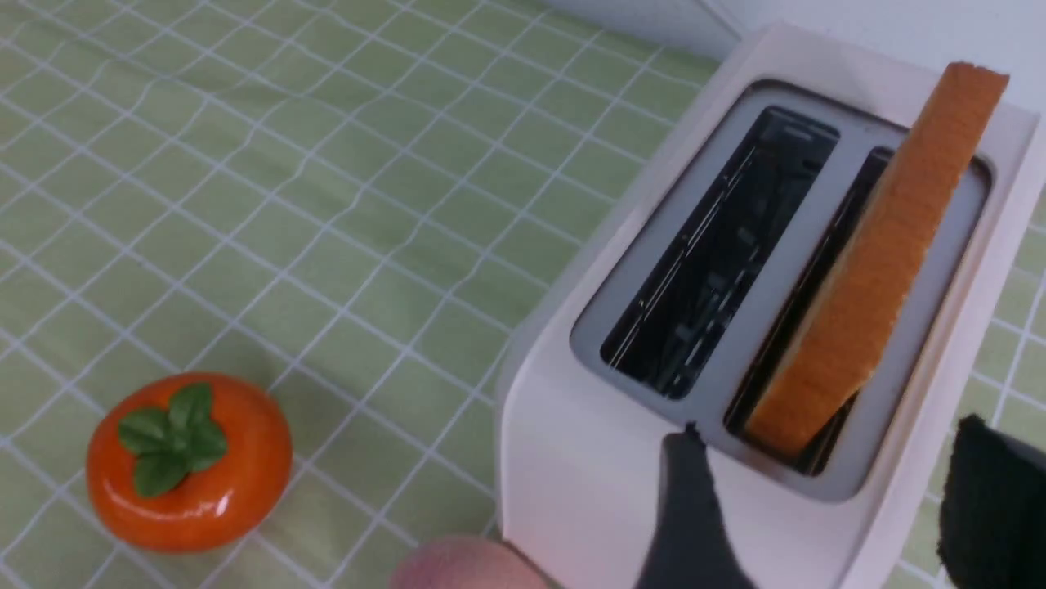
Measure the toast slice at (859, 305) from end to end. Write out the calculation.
Real size ≈ 13.7 cm
Endpoints: (778, 454), (988, 71)
Apparent size = √((988 - 778)² + (454 - 71)²) = 437 px
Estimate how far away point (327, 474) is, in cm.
39.0
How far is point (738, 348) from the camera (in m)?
0.246
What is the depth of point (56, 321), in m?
0.450
